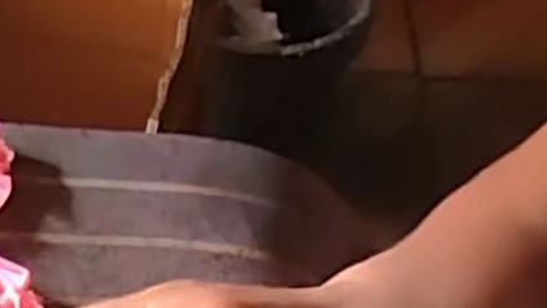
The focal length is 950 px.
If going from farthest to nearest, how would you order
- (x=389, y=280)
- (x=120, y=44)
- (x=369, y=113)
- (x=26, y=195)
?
1. (x=369, y=113)
2. (x=120, y=44)
3. (x=26, y=195)
4. (x=389, y=280)

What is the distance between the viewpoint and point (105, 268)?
1.074 ft

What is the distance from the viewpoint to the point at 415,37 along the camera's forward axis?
1.37m

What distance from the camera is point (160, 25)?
2.794 feet

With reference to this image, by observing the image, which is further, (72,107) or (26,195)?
(72,107)

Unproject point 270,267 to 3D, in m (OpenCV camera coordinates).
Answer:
(-0.001, 0.040, 0.343)

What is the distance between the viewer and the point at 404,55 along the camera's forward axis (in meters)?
1.34

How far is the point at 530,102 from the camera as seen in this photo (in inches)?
55.84

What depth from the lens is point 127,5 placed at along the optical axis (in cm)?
83.4

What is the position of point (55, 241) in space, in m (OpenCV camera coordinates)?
(-0.077, 0.031, 0.333)

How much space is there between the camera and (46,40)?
2.861 feet

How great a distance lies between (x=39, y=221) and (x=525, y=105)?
45.91 inches

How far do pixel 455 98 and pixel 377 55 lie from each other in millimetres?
139

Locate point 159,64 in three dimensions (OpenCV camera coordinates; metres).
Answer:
(-0.108, -0.084, 0.888)

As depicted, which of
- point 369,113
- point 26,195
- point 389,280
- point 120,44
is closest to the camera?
point 389,280

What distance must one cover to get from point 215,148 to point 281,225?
0.04 metres

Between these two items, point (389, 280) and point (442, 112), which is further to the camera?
point (442, 112)

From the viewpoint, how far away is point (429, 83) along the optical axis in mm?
1362

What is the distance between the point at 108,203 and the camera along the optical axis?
1.126ft

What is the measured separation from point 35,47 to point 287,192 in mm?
575

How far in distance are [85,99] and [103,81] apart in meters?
0.03

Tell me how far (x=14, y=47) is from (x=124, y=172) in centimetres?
56.8

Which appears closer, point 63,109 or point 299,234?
point 299,234
